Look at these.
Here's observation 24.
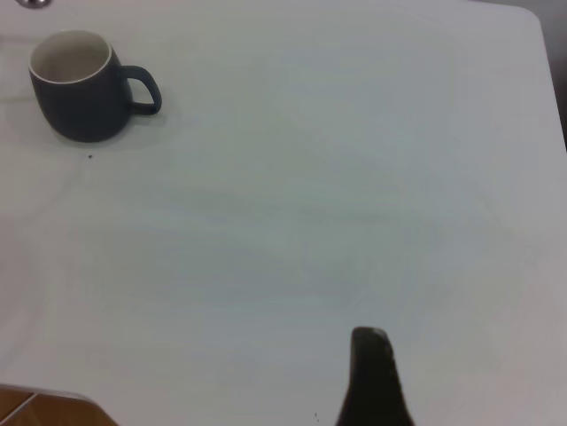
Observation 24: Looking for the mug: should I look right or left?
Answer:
left
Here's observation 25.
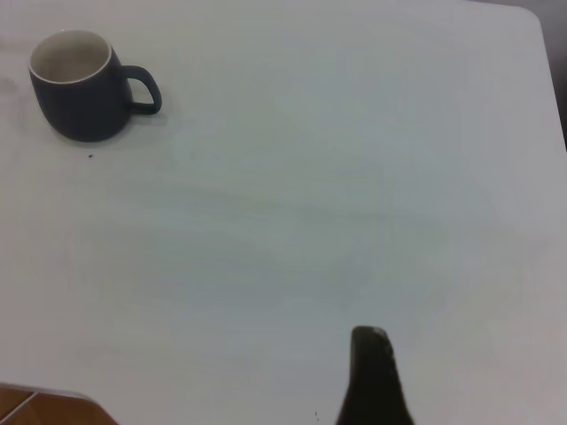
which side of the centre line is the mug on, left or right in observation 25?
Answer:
left
